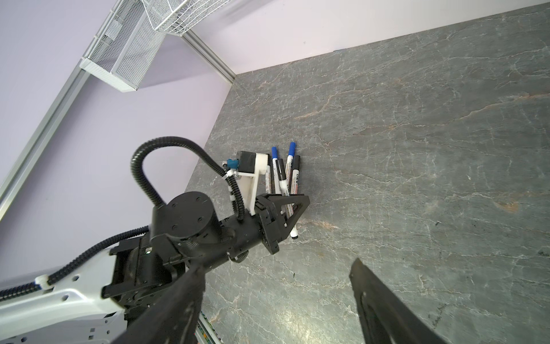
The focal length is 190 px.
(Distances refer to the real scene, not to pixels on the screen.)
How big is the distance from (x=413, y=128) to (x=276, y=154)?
0.957 feet

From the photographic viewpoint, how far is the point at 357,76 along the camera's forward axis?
0.440 m

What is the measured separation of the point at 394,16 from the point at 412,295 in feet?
1.528

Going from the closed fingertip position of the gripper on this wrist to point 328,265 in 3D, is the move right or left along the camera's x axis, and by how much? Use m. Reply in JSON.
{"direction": "right", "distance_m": 0.090}

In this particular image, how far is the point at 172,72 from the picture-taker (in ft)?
2.225

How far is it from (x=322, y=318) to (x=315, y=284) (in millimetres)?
46

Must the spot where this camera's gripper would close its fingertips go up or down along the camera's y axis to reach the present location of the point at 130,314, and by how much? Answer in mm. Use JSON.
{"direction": "down", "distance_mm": 114}

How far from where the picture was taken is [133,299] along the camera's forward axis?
0.696 feet

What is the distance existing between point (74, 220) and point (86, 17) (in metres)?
0.526

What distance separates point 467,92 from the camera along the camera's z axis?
1.004ft

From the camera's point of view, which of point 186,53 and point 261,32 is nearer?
point 261,32

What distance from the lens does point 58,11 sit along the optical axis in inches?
19.09

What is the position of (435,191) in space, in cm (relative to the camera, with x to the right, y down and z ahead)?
(23.4, 3.6, 28.7)

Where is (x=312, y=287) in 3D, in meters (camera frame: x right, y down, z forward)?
(0.062, 0.202, 0.341)

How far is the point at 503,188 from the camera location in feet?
0.812

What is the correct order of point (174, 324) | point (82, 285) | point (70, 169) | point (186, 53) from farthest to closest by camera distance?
point (186, 53)
point (70, 169)
point (82, 285)
point (174, 324)

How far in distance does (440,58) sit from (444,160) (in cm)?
18.8

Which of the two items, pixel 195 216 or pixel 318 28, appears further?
pixel 318 28

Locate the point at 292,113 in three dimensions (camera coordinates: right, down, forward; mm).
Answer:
(39, -133, 528)

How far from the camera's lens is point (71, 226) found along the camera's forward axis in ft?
1.813

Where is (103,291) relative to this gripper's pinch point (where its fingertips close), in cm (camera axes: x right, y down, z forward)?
(-18.4, 7.5, 11.0)

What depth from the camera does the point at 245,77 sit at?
75.8 cm

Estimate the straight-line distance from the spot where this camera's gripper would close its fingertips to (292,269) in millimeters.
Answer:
313

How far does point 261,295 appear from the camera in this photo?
1.290 feet

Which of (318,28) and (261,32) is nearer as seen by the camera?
(318,28)

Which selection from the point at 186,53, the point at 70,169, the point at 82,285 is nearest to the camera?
the point at 82,285

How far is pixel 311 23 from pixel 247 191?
43.5 centimetres
